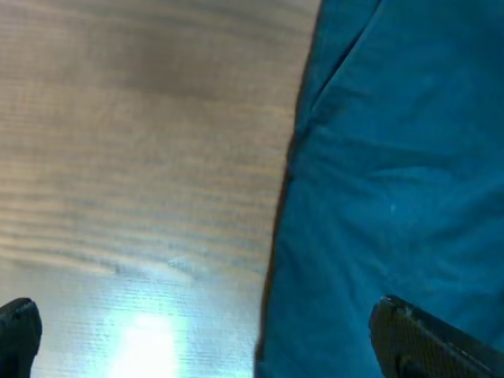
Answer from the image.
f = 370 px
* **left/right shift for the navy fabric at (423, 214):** 18 cm to the right
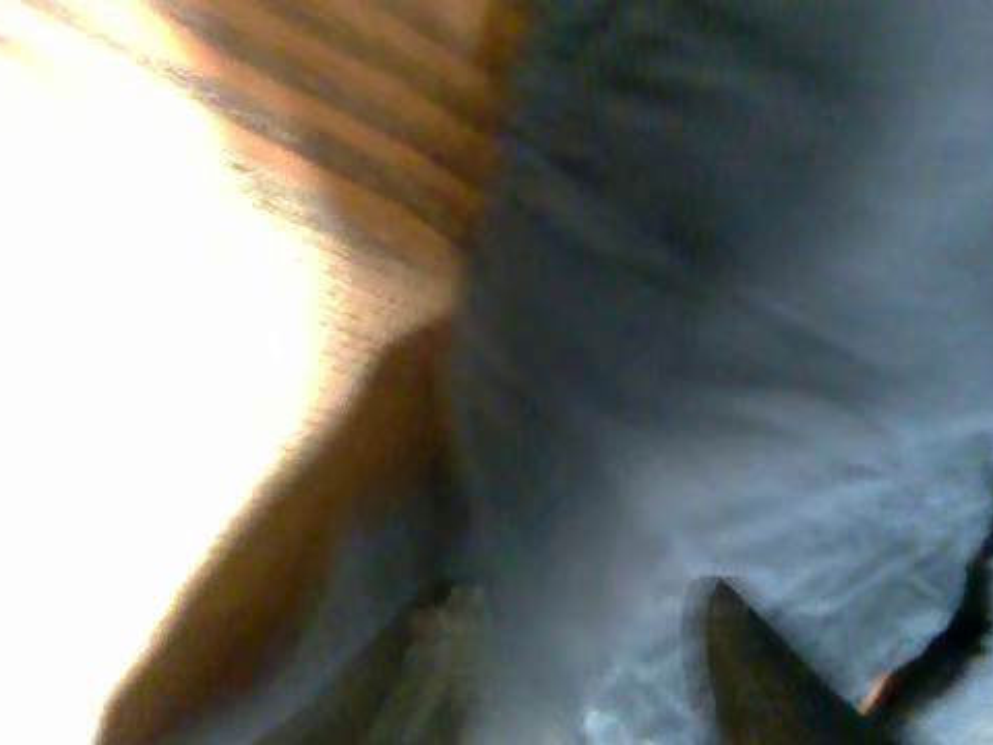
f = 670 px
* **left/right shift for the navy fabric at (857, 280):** 8 cm to the right
